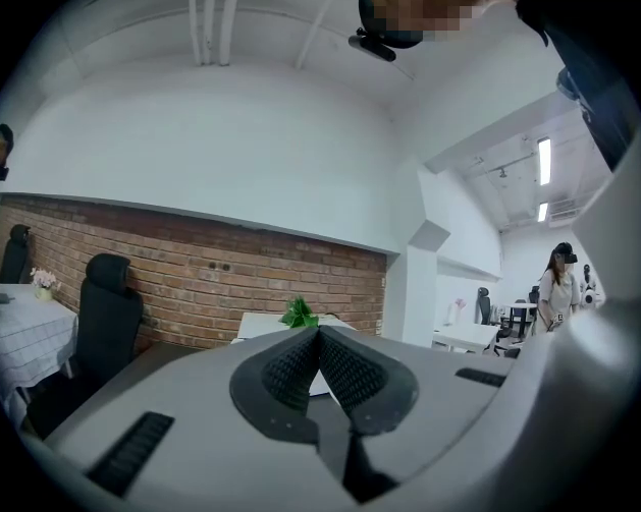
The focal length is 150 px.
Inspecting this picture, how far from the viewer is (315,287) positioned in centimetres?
89.0

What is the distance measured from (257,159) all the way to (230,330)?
0.902m

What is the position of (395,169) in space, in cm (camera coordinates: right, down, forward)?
(66.1, -75.5, 115.6)

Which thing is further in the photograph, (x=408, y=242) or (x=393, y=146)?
(x=393, y=146)

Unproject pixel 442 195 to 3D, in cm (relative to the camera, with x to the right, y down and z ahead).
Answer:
(103.9, -50.6, 105.2)

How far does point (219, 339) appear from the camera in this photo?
25.19 inches

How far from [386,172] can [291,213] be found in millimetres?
905

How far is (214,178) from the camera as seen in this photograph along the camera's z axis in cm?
60.3

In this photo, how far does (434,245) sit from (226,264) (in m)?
1.455

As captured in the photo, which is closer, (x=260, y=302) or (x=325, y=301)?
(x=260, y=302)

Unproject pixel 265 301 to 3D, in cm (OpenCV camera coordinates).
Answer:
(-28.9, 24.3, 76.7)

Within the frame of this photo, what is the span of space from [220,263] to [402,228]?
117.6cm

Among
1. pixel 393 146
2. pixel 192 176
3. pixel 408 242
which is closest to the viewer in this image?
pixel 192 176

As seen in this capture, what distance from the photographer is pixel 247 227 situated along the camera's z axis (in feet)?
2.526

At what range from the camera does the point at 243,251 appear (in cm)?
75.1

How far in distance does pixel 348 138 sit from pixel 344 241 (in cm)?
82.0

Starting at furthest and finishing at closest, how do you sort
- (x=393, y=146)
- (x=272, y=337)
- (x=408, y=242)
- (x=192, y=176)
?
(x=393, y=146) → (x=408, y=242) → (x=192, y=176) → (x=272, y=337)

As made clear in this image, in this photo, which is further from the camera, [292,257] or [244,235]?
[292,257]

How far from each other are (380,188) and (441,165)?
0.647m

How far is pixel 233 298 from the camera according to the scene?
703 millimetres

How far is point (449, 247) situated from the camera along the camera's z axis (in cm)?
137.4

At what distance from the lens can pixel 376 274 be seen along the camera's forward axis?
3.573ft

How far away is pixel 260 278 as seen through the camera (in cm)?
77.1
